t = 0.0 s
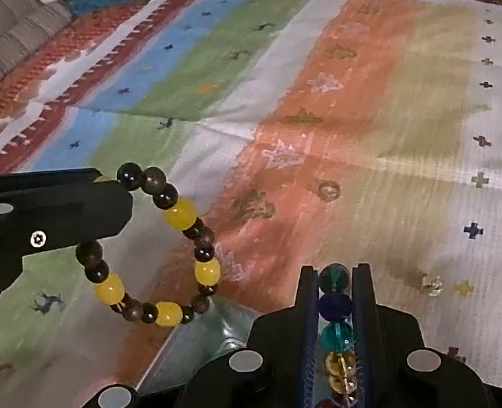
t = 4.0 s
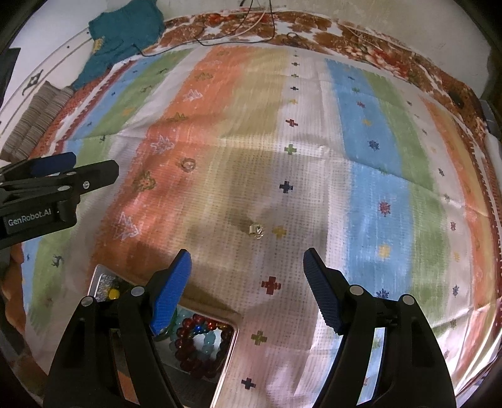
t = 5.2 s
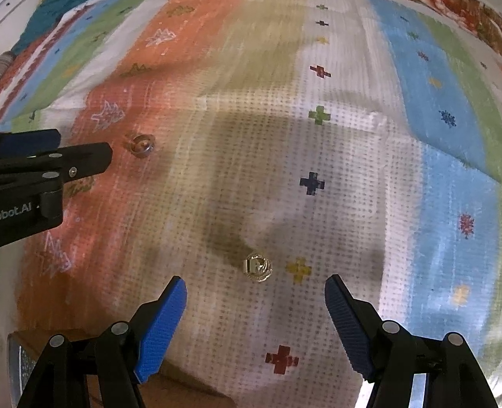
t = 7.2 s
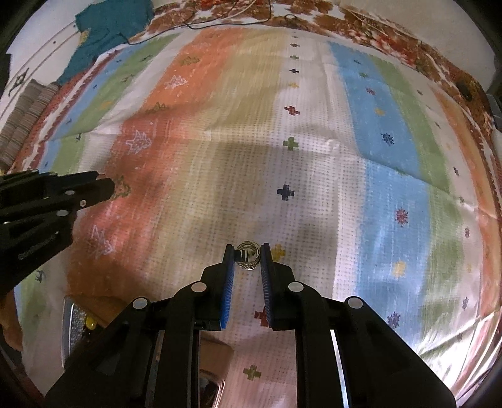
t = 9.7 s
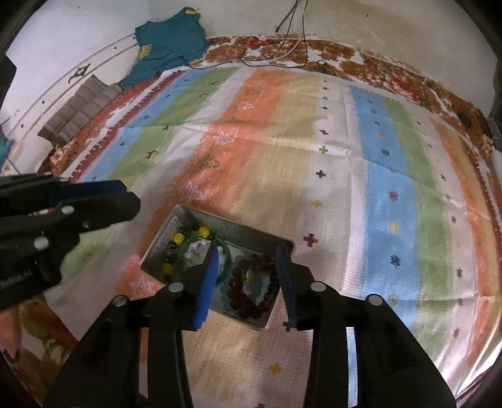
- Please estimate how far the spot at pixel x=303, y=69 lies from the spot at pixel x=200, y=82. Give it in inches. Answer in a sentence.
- The spot at pixel x=303, y=69 and the spot at pixel x=200, y=82 sit about 14.4 in from each other.
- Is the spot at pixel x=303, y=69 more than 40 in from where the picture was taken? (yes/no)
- no
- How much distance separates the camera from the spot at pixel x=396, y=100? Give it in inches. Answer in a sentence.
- Looking through the camera, the spot at pixel x=396, y=100 is about 17.7 in away.
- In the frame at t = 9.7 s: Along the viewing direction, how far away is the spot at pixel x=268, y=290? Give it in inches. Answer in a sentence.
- The estimated depth of the spot at pixel x=268, y=290 from the camera is 8.2 in.
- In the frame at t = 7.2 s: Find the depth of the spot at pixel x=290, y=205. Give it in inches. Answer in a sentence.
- The range from the camera to the spot at pixel x=290, y=205 is 6.9 in.
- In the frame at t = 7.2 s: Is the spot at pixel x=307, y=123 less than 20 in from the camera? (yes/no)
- yes
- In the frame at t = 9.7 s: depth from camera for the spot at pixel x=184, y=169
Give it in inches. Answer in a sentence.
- The photo places the spot at pixel x=184, y=169 at a depth of 12.5 in.
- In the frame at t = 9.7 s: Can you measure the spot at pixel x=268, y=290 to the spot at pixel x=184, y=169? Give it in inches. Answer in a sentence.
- The segment joining the spot at pixel x=268, y=290 and the spot at pixel x=184, y=169 has a length of 9.3 in.
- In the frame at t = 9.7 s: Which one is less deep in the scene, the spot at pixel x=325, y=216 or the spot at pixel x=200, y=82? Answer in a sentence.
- Comparing the spot at pixel x=325, y=216 and the spot at pixel x=200, y=82, the smaller distance from the camera belongs to the spot at pixel x=325, y=216.
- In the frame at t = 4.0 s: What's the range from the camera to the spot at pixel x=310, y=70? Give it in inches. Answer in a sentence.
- The spot at pixel x=310, y=70 lies at roughly 13.7 in from the camera.
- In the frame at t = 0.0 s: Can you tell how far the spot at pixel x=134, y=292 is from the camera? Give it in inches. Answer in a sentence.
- The z-distance from the camera to the spot at pixel x=134, y=292 is 13.1 in.
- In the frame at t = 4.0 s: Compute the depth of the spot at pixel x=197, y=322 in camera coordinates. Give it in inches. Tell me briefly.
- The depth of the spot at pixel x=197, y=322 is 6.2 in.
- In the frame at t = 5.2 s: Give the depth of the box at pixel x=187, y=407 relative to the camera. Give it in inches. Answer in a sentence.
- Along the camera's viewing axis, the box at pixel x=187, y=407 is 4.1 in out.
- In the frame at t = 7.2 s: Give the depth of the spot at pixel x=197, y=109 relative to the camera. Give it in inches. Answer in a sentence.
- The depth at the spot at pixel x=197, y=109 is 8.8 in.
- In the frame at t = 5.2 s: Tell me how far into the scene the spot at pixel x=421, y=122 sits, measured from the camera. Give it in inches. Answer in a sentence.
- Relative to the camera, the spot at pixel x=421, y=122 sits at a depth of 6.6 in.
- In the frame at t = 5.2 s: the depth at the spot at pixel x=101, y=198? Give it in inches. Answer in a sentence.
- The range from the camera to the spot at pixel x=101, y=198 is 6.4 in.
